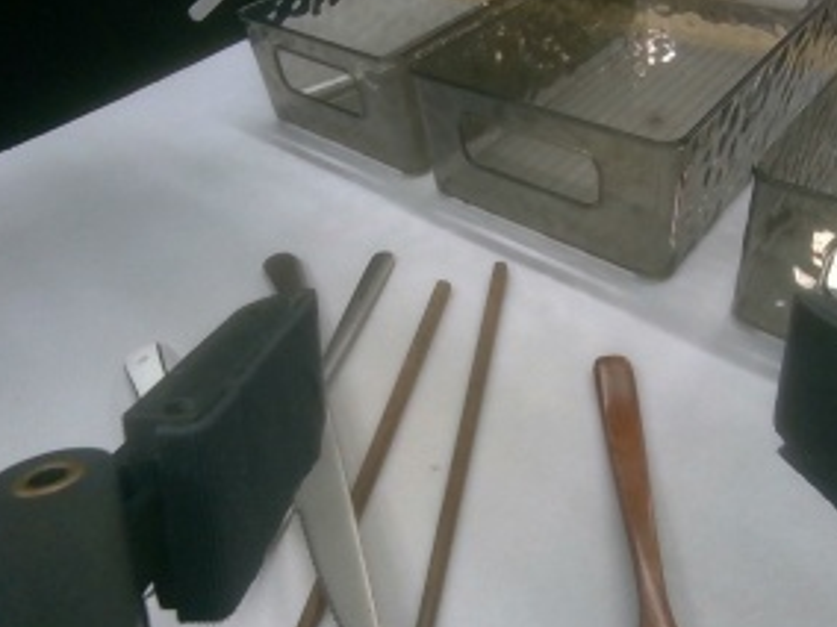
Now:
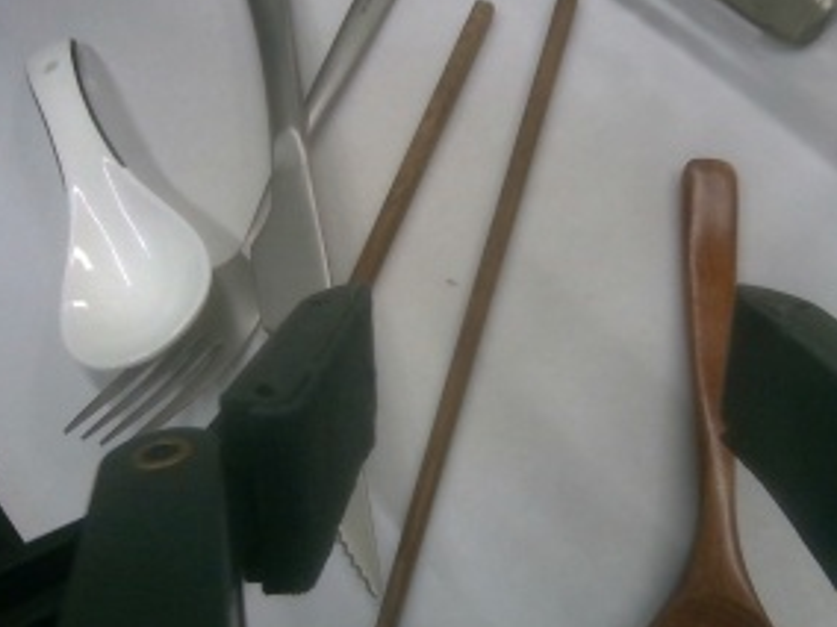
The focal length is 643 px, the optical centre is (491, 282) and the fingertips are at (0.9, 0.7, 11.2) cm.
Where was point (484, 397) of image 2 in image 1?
[466, 547]
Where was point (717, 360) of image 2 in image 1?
[637, 489]
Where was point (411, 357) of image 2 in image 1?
[408, 526]
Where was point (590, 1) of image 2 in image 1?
[516, 271]
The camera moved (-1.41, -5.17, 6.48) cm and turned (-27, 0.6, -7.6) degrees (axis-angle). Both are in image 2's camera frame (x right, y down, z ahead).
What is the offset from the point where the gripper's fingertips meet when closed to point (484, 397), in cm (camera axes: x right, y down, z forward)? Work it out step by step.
Match in image 1: (466, 547)
Lens distortion: small
With the camera's turn undone = (466, 547) rotated by (27, -0.6, 7.6) degrees = (448, 226)
Shift in y = 226 - 397 = -171 px
Pixels from centre = 226 - 282 = -56 px
Depth = (focal length * move down - pixels from centre * move ahead) / shift = (643 * (-5.17) - (-56) * 6.48) / (-171) = (-3324.31 - (-362.88)) / (-171) = -2961.43 / (-171) = 17.3 cm
Right of the camera = (x - centre x) * depth / focal length = (484 - 491) * 17.3 / 643 = -0.2 cm
Down from the camera = (y - centre y) * depth / focal length = (397 - 282) * 17.3 / 643 = 3.1 cm
From the fingertips = (right, down, depth) - fingertips = (-0.2, 3.1, 17.3) - (0.9, 0.7, 11.2) = (-1.1, 2.4, 6.1) cm
Between the fingers? no
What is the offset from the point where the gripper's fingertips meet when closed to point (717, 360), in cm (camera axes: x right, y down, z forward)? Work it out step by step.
Match in image 1: (637, 489)
Lens distortion: small
With the camera's turn undone = (637, 489) rotated by (27, -0.6, 7.6) degrees = (616, 195)
Shift in y = 195 - 360 = -165 px
Pixels from centre = 195 - 282 = -87 px
Depth = (focal length * move down - pixels from centre * move ahead) / shift = (643 * (-5.17) - (-87) * 6.48) / (-165) = (-3324.31 - (-563.76)) / (-165) = -2760.55 / (-165) = 16.7 cm
Right of the camera = (x - centre x) * depth / focal length = (717 - 491) * 16.7 / 643 = 5.9 cm
Down from the camera = (y - centre y) * depth / focal length = (360 - 282) * 16.7 / 643 = 2.0 cm
From the fingertips = (right, down, depth) - fingertips = (5.9, 2.0, 16.7) - (0.9, 0.7, 11.2) = (5.0, 1.3, 5.5) cm
Between the fingers? no
